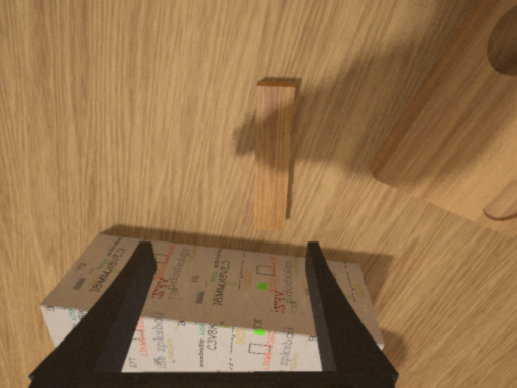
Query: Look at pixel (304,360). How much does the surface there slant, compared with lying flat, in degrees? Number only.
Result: 0
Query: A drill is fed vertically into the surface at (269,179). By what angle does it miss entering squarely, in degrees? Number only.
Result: 0
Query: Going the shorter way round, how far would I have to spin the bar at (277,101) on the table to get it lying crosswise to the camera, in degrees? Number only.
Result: 89
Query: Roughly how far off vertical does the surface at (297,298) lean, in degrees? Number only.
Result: 0
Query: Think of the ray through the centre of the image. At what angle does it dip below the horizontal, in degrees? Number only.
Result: 60
